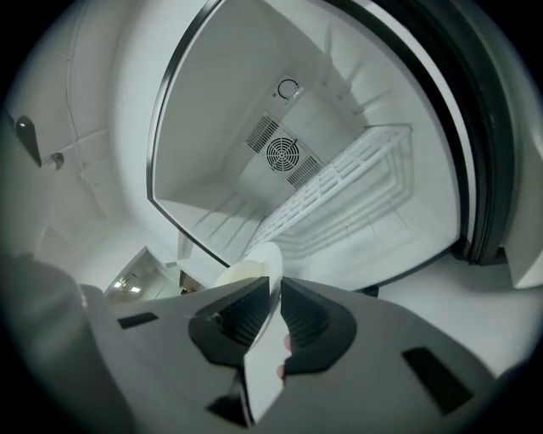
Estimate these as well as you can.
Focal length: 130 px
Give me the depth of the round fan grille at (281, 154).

29 cm

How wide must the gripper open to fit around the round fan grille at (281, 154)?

8 cm

